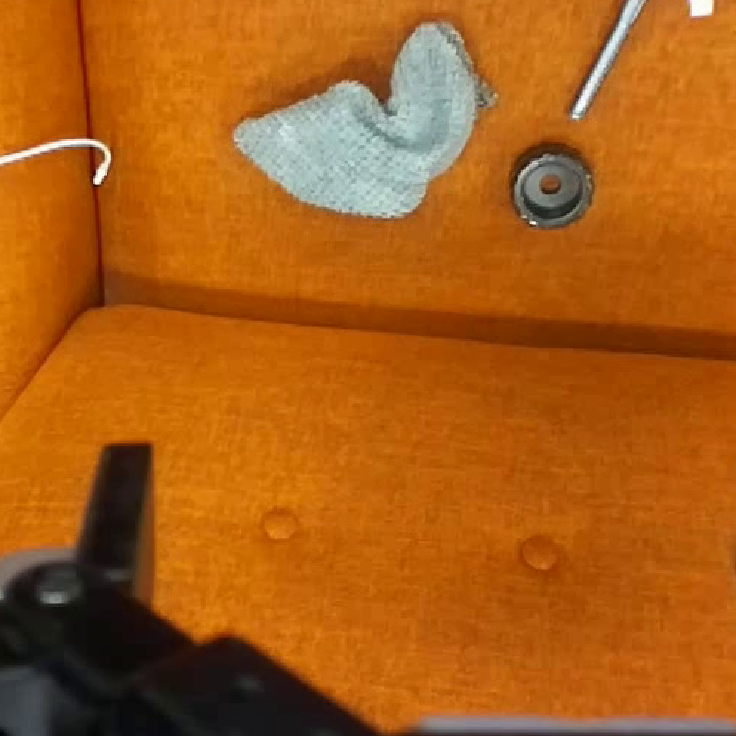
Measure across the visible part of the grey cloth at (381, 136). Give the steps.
Physical size ≈ 16.7 cm
Edge pixels: (286, 189), (481, 82)
Size in the image = sqrt((481 - 286)^2 + (189 - 82)^2) = 222 px
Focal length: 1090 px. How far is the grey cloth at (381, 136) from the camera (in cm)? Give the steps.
Distance from the camera = focal length * physical size / size in the image = 1090 * 16.7 / 222 = 82.0 cm
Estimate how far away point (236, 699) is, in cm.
9.1
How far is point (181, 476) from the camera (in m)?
0.776
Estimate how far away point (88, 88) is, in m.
0.927
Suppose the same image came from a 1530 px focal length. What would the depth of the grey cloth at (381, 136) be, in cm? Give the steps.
Distance from the camera = focal length * physical size / size in the image = 1530 * 16.7 / 222 = 115.1 cm
